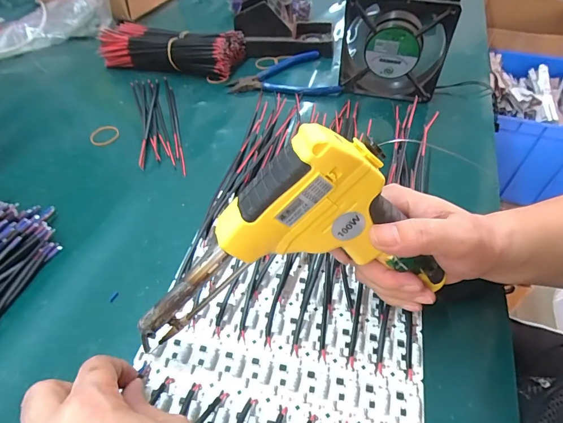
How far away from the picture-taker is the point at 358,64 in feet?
1.45

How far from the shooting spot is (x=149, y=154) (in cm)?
39.9

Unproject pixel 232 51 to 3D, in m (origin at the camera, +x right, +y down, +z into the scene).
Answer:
(-0.072, -0.237, 0.520)

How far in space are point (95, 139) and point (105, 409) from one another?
0.35 m

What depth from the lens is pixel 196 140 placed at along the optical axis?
411 mm

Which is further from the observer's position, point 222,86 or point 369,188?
point 222,86

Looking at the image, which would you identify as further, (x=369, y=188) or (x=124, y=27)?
(x=124, y=27)

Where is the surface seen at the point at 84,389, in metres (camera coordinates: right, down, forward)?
(-0.091, 0.082, 0.163)

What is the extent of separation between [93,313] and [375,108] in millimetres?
389

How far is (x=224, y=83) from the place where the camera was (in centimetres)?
50.3

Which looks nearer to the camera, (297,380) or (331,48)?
(297,380)

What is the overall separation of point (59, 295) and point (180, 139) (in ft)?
0.69

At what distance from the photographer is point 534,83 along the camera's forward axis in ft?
4.87

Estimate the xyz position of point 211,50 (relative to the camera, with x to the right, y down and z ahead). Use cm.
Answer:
(-9.6, -22.1, 48.2)

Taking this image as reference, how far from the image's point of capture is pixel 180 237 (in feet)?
1.06

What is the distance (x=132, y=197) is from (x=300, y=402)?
10.05 inches

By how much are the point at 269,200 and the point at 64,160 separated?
0.35 m

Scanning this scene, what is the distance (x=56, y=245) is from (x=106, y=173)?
10.1 centimetres

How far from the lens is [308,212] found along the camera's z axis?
18.0cm

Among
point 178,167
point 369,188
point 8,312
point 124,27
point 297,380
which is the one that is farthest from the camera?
point 124,27

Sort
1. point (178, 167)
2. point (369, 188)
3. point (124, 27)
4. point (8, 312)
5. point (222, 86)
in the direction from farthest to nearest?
point (124, 27) > point (222, 86) > point (178, 167) > point (8, 312) > point (369, 188)

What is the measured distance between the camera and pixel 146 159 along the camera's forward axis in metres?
0.39

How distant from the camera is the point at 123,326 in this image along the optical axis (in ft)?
0.87
